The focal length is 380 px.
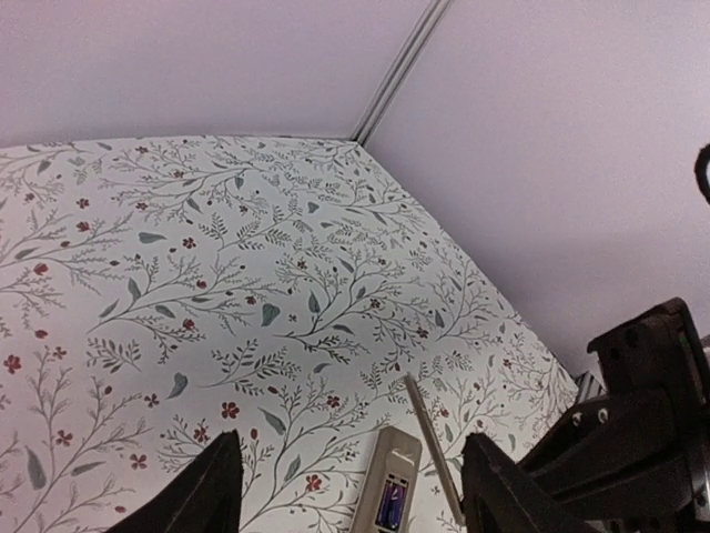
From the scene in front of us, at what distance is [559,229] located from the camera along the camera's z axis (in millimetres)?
633

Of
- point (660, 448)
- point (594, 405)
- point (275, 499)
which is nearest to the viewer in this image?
point (660, 448)

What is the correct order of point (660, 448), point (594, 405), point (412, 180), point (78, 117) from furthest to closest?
point (412, 180) > point (78, 117) > point (594, 405) > point (660, 448)

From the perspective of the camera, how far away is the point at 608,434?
96 mm

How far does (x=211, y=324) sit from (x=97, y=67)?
377 millimetres

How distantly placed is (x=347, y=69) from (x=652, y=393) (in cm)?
74.0

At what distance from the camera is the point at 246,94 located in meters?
0.588

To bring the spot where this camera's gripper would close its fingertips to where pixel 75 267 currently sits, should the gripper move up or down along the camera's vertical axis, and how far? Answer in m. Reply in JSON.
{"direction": "up", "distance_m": 0.046}

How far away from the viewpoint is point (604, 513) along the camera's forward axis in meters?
0.086

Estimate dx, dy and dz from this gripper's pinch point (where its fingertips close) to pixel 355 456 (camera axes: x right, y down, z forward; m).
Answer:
(0.003, 0.131, 0.230)

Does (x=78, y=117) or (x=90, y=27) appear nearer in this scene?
(x=90, y=27)

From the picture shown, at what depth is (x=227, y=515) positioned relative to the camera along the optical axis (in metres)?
0.079

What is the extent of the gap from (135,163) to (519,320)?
677 millimetres

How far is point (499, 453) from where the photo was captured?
78 millimetres

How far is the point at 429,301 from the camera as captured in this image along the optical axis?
0.549 m

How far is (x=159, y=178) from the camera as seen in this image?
0.454 metres

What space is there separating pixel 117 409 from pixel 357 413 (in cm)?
22.7

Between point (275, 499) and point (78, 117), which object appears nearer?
point (275, 499)

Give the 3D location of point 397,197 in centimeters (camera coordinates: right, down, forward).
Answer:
(9.1, -12.7, 73.9)

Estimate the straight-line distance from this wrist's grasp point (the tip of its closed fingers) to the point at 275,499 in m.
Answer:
0.229

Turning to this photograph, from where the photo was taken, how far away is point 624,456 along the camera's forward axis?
90 mm

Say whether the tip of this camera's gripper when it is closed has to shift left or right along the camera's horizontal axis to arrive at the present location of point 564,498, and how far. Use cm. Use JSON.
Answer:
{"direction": "right", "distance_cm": 7.0}

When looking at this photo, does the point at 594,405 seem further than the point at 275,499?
No

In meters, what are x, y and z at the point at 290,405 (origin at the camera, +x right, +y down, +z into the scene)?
(-0.058, 0.134, 0.333)

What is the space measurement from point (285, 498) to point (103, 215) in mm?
351

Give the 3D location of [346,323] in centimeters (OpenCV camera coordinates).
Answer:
(-0.6, 7.3, 44.1)

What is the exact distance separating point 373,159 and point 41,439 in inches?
30.22
